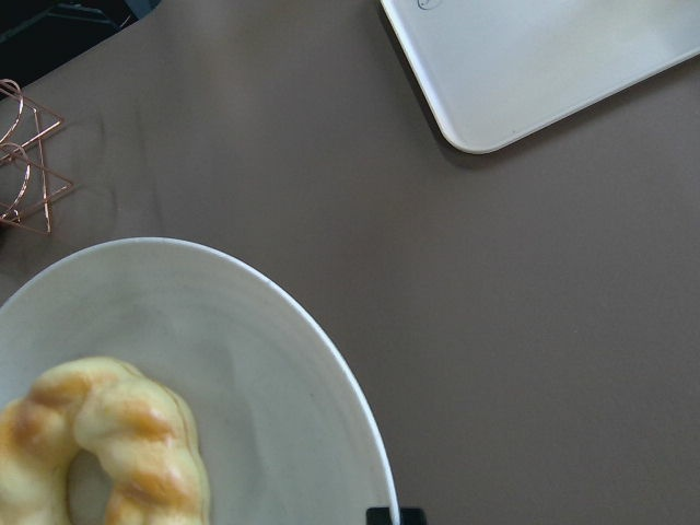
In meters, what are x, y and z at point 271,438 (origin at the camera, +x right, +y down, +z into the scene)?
(-0.030, 0.067, 0.190)

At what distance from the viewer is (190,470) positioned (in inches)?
7.16

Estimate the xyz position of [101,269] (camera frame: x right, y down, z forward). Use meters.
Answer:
(-0.098, 0.003, 0.199)

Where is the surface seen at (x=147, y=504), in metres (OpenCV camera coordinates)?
(-0.070, 0.084, 0.173)

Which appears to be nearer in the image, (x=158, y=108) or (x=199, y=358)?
(x=199, y=358)

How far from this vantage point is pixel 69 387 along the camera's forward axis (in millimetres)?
191

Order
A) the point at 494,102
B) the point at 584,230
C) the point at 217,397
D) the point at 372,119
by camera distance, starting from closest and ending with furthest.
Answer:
the point at 217,397, the point at 584,230, the point at 494,102, the point at 372,119

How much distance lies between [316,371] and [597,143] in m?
0.31

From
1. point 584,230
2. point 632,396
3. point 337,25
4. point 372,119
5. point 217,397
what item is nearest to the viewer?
point 217,397

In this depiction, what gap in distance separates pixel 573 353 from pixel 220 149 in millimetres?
366

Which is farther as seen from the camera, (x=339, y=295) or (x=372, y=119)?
(x=372, y=119)

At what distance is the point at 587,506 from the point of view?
328 mm

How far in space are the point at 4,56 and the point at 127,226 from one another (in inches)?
11.62

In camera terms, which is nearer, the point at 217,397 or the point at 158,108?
the point at 217,397

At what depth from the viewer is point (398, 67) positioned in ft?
1.50

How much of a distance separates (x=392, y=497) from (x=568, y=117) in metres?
0.34

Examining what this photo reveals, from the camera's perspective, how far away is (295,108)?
482 millimetres

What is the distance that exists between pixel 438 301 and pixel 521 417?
101 millimetres

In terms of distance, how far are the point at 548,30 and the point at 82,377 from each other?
41.7 centimetres

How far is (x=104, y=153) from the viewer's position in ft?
1.82

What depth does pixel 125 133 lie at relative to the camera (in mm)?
550

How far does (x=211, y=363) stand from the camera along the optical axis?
0.653ft

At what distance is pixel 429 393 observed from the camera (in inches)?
14.91
